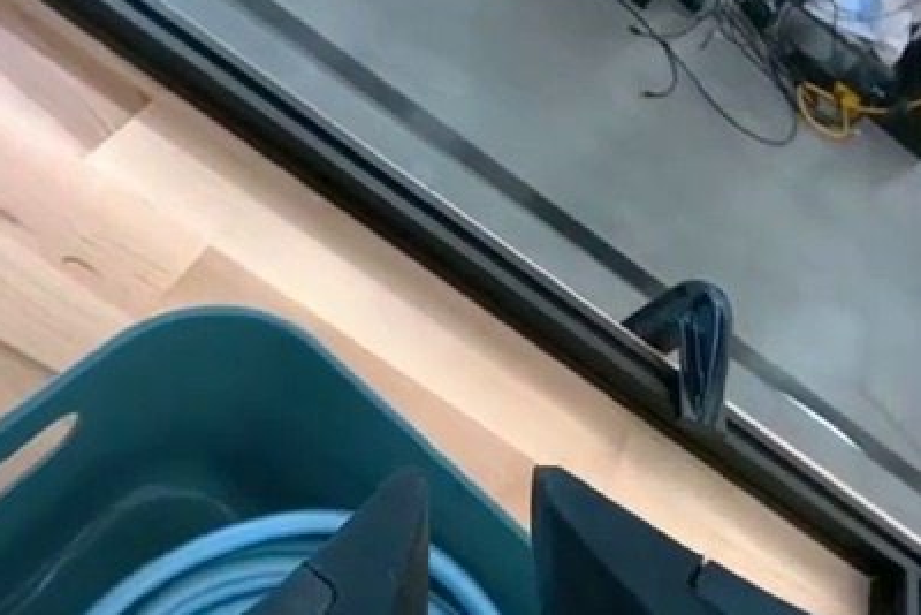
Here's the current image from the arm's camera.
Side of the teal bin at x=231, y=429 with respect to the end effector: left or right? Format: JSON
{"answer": "left"}
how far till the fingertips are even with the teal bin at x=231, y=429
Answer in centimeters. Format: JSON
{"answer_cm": 10.0}
